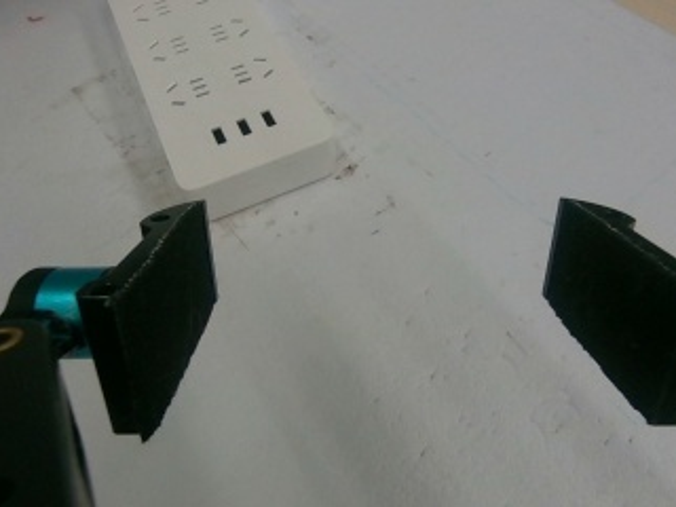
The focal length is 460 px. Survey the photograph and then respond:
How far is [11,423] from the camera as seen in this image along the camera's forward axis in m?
0.053

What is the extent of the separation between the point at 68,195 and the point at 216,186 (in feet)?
0.318

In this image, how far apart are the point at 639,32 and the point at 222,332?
0.349 metres

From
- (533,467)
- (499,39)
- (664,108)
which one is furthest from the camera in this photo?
(499,39)

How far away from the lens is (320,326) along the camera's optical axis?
21.9 centimetres

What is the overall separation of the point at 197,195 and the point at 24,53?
20.9 cm

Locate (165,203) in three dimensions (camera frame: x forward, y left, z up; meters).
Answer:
(0.253, 0.095, 0.027)

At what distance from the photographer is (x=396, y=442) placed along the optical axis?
0.631 feet

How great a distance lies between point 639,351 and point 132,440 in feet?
0.623

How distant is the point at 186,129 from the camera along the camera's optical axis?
0.242m

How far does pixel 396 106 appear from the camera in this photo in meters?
0.291

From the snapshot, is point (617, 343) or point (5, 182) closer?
point (617, 343)

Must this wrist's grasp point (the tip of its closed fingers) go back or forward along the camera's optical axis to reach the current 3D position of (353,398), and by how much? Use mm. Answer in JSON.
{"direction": "forward", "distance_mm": 89}

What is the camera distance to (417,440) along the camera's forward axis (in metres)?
0.193

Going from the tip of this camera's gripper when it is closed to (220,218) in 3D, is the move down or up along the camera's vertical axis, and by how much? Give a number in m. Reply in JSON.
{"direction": "up", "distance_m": 0.027}

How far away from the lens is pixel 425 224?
24.7cm

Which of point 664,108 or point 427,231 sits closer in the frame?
point 427,231

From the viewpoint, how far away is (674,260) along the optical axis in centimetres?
8.2

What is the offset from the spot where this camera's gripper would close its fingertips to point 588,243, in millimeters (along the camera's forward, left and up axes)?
(-15, -43, 11)

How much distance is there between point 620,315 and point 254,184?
186 millimetres

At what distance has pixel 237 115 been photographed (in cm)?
24.7

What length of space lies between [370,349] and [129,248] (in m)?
0.135

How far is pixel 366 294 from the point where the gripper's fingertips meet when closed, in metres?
0.115

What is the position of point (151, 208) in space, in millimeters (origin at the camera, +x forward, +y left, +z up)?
(252, 102, 25)

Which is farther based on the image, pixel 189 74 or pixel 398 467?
pixel 189 74

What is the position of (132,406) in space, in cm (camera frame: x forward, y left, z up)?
(7.8, 3.5, -2.6)

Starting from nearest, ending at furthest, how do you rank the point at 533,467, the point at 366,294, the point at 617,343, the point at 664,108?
the point at 617,343 → the point at 533,467 → the point at 366,294 → the point at 664,108
